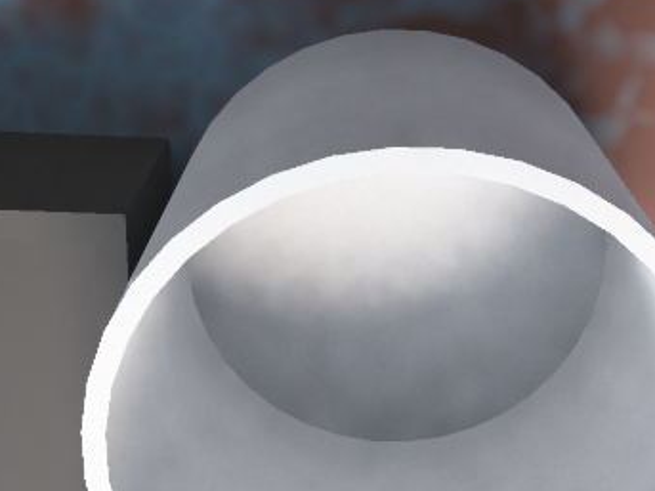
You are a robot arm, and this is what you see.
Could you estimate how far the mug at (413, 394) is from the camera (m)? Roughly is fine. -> Around 0.22 m.
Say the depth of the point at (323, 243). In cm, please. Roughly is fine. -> Around 21 cm.
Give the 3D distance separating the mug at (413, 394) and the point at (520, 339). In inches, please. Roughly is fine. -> Around 1 in.
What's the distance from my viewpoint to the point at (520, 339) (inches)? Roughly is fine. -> Around 9 in.
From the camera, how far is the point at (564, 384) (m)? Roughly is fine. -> Around 0.21 m.
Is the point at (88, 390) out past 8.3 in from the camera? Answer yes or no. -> No.
